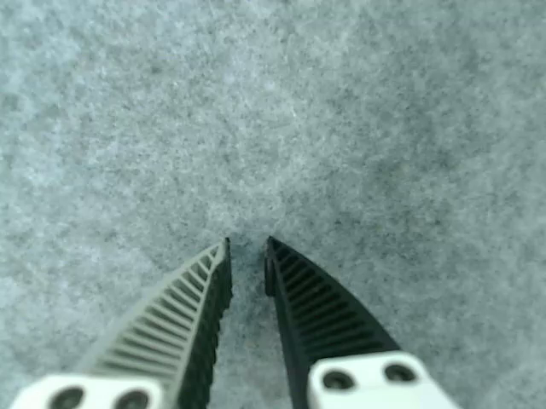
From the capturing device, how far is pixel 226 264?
4.27 inches

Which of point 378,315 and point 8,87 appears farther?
point 378,315

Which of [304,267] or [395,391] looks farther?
[304,267]

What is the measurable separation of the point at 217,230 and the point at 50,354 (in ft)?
0.202

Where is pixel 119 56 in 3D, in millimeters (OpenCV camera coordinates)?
(-40, -39, 100)

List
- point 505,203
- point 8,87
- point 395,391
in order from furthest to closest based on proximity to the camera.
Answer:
point 505,203, point 8,87, point 395,391

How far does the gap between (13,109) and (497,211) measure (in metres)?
0.147

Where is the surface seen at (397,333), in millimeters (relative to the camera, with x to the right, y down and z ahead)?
(42, 43, 132)

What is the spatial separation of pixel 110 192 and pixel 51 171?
1.6 centimetres

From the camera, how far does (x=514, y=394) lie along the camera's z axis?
14.7 cm

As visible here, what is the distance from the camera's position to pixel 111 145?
0.344 ft

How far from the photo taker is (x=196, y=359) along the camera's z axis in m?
0.086

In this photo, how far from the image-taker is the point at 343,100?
11.2 cm

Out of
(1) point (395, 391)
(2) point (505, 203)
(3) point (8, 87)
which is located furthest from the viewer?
(2) point (505, 203)

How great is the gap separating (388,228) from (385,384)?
0.061m

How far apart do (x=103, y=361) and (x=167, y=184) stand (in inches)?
1.93

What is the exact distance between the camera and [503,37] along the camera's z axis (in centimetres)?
11.7

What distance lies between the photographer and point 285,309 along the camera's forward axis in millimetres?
96

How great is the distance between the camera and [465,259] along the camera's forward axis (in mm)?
131

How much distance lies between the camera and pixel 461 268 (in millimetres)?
131

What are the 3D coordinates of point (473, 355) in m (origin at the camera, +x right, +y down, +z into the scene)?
(0.072, 0.054, 0.140)

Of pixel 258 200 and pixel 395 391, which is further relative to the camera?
pixel 258 200

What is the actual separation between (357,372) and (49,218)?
89mm
